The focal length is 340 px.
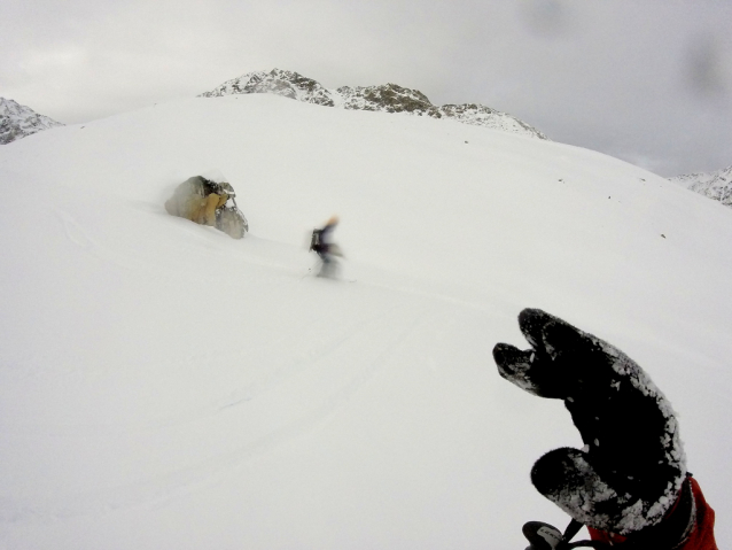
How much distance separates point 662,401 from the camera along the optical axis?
802 millimetres

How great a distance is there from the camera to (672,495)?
77 cm

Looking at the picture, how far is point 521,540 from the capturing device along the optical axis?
2160 millimetres

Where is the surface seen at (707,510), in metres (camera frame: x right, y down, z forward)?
(0.87, 0.60, 0.86)

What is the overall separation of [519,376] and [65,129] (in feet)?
94.6

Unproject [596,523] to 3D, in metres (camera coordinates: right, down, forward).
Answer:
(0.55, 0.59, 0.81)

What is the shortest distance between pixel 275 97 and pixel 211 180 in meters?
16.6

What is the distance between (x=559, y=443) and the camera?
9.53 feet

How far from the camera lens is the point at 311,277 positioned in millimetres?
6930

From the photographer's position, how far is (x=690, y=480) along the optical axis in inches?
34.6

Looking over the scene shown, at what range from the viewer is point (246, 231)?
9922mm

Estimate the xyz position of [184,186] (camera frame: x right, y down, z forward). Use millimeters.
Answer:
(-5266, -2558, 9797)

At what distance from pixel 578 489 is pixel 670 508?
22cm

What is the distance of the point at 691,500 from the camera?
2.69 feet

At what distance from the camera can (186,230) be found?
862cm

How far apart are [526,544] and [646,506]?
197 centimetres
